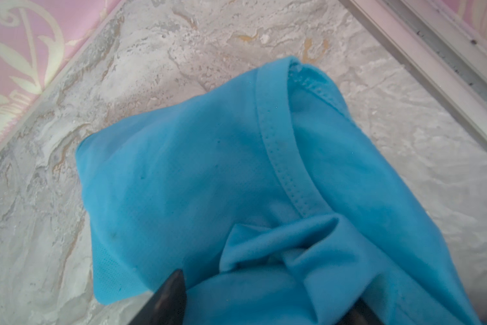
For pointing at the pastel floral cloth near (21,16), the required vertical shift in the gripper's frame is up.
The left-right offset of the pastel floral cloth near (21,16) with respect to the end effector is 17.0 cm to the left.
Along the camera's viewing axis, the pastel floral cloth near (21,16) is 16.2 cm out.
